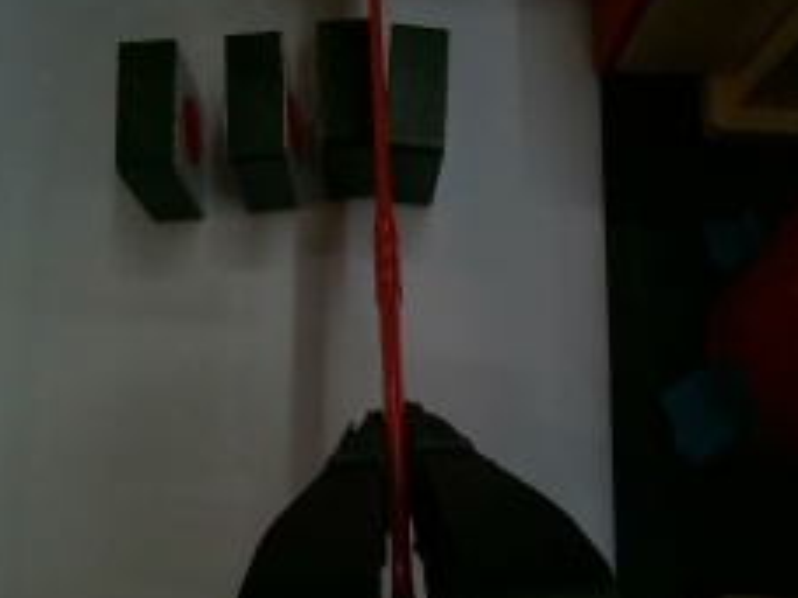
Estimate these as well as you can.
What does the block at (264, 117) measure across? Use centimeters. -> 1.6
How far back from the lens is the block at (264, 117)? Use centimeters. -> 16.1
